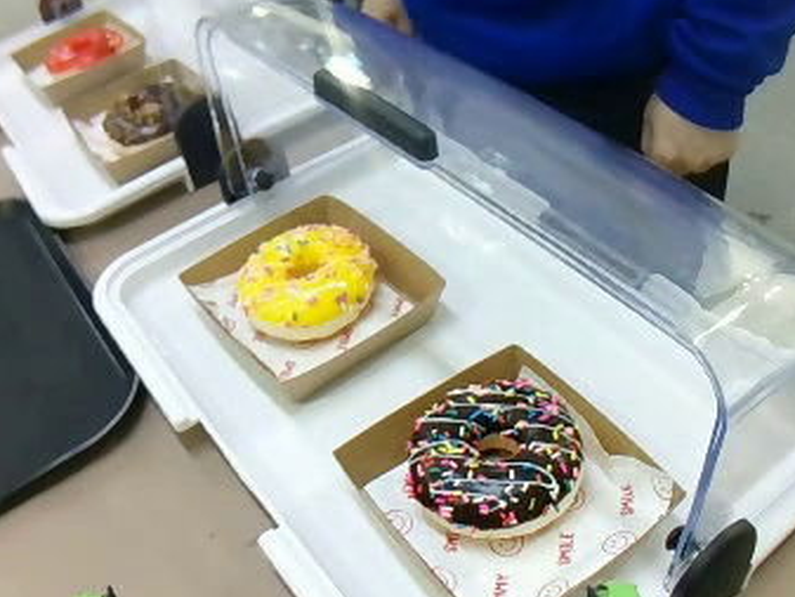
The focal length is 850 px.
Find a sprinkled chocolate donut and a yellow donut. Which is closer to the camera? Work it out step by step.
Sprinkled chocolate donut: at (494, 451), depth ~ 44.1 cm
Yellow donut: at (310, 279), depth ~ 55.5 cm
Comparison: 44.1 < 55.5
Answer: sprinkled chocolate donut
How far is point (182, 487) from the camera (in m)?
0.495
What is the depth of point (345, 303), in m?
0.545
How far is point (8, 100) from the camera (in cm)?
87.0
